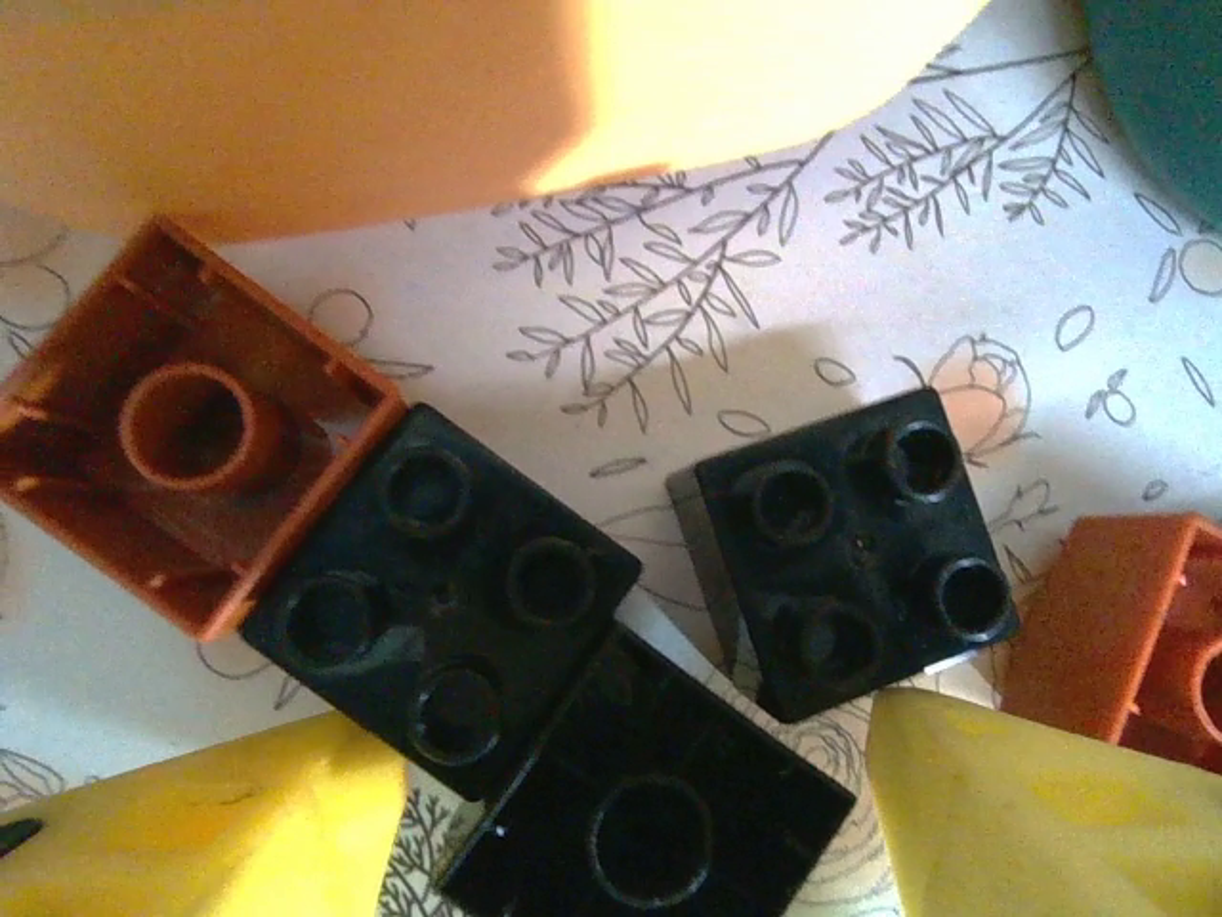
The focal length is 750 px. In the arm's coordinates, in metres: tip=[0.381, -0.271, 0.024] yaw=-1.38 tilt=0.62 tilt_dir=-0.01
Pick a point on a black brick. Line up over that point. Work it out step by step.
Black brick: pixel (659, 853)
Going straight down, the gripper lands at: (631, 732)
Gap right in the picture ≈ 0.000 m
Gap up in the picture ≈ -0.008 m
Picture right, in the arm's axes = (cos(yaw), sin(yaw)) = (cos(-1.38), sin(-1.38)) = (0.190, -0.982)
Picture up, in the arm's axes = (-sin(yaw), cos(yaw)) = (0.982, 0.190)
Move = gap right * picture right + gap up * picture up = 0.000 * (0.190, -0.982) + (-0.008) * (0.982, 0.190) = (-0.008, -0.002) m
Goal = tip + move = (0.381, -0.271) + (-0.008, -0.002) = (0.373, -0.273) m
Length of the move = sqrt((-0.008)^2 + (-0.002)^2) = 0.008 m
Lined up before moving (within 0.02 m)? 0.008 < 0.02, so yes
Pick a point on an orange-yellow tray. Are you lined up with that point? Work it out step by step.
Orange-yellow tray: pixel (287, 96)
Going straight down, the gripper lands at: (631, 732)
Gap right in the picture ≈ -0.034 m
Gap up in the picture ≈ 0.061 m
Picture right, in the arm's axes = (cos(yaw), sin(yaw)) = (cos(-1.38), sin(-1.38)) = (0.190, -0.982)
Picture up, in the arm's axes = (-sin(yaw), cos(yaw)) = (0.982, 0.190)
Move = gap right * picture right + gap up * picture up = -0.034 * (0.190, -0.982) + 0.061 * (0.982, 0.190) = (0.053, 0.045) m
Goal = tip + move = (0.381, -0.271) + (0.053, 0.045) = (0.434, -0.226) m
Length of the move = sqrt(0.053^2 + 0.045^2) = 0.070 m
Lined up (within 0.02 m)? 0.070 >= 0.02, so no
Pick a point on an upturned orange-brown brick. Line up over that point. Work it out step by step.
Upturned orange-brown brick: pixel (182, 440)
Going straight down, the gripper lands at: (631, 732)
Gap right in the picture ≈ -0.054 m
Gap up in the picture ≈ 0.036 m
Picture right, in the arm's axes = (cos(yaw), sin(yaw)) = (cos(-1.38), sin(-1.38)) = (0.190, -0.982)
Picture up, in the arm's axes = (-sin(yaw), cos(yaw)) = (0.982, 0.190)
Move = gap right * picture right + gap up * picture up = -0.054 * (0.190, -0.982) + 0.036 * (0.982, 0.190) = (0.025, 0.060) m
Goal = tip + move = (0.381, -0.271) + (0.025, 0.060) = (0.406, -0.211) m
Length of the move = sqrt(0.025^2 + 0.060^2) = 0.065 m
Lined up before moving (within 0.02 m)? 0.065 >= 0.02, so no
